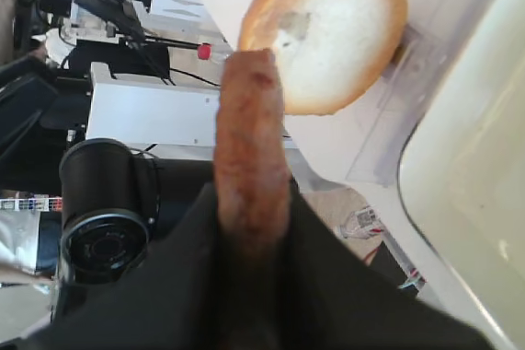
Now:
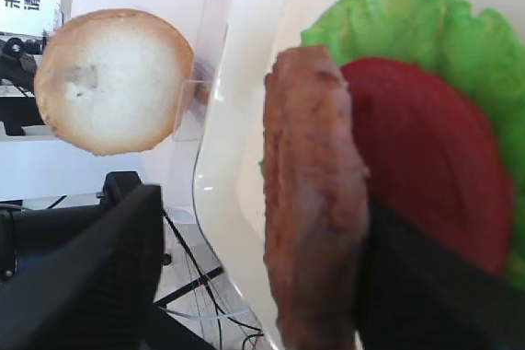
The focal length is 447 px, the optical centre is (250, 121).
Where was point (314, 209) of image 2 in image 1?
out of view
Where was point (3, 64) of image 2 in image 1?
[107, 6]
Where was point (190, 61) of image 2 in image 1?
[403, 19]
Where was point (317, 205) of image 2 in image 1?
out of view
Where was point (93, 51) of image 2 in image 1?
out of view
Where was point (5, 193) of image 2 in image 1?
[103, 133]
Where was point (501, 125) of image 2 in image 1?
out of view
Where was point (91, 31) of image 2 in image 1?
out of view
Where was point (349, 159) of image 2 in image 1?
out of view
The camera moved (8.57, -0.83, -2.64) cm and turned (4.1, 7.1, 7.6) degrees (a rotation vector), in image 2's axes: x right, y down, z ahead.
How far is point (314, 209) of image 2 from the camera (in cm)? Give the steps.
Match in image 1: out of view, so can't triangulate
Depth: about 9.4 cm
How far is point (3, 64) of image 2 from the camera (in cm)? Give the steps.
Match in image 1: (107, 6)
Lens distortion: small
With the camera's turn undone = (107, 6) rotated by (-4.1, -7.1, -7.6) degrees = (33, 59)
Parallax in x = 33 - 3 = 30 px
Pixels from centre = 33 - 250 = -217 px
Depth = (focal length * move right - pixels from centre * move ahead) / parallax = (447 * 8.57 - (-217) * (-2.64)) / 30 = (3830.79 - 572.88) / 30 = 3257.91 / 30 = 108.6 cm
